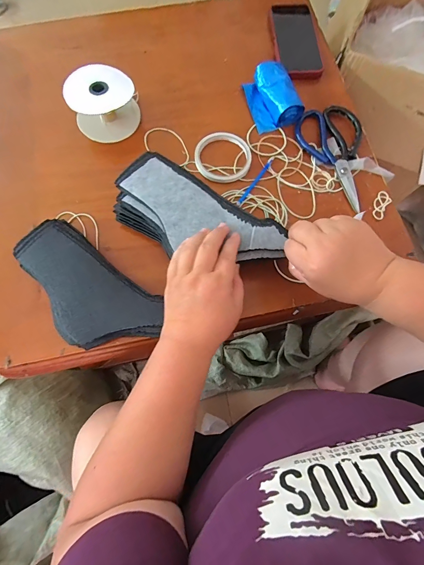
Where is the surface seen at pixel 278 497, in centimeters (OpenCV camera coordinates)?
(4.5, 14.5, 19.8)

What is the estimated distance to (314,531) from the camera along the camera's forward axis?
17.1cm

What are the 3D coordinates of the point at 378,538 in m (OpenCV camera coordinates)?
(0.094, 0.145, 0.166)

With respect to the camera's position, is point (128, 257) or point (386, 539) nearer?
point (386, 539)

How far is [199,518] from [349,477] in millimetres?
142

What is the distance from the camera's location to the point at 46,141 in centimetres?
46.6

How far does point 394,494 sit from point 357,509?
0.092 feet

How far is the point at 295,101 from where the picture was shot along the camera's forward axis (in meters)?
0.468

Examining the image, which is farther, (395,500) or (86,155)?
(86,155)

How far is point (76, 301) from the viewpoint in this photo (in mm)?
376

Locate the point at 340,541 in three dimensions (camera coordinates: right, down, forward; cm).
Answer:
(7.2, 14.5, 16.5)

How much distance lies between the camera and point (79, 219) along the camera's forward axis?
43.3 cm

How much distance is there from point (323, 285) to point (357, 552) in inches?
8.17

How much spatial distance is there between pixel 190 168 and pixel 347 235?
0.280 m

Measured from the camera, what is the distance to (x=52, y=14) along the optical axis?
123.9 cm

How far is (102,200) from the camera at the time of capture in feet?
1.473

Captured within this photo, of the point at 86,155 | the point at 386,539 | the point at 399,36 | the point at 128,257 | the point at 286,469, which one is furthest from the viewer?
the point at 399,36

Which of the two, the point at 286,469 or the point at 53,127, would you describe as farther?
the point at 53,127

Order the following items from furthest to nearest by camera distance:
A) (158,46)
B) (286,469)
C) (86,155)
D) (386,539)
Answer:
(158,46)
(86,155)
(286,469)
(386,539)

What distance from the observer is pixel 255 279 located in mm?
468

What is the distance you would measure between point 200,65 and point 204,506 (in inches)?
25.20

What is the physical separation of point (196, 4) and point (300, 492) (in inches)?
30.60

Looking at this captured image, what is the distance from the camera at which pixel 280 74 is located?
48.0 cm
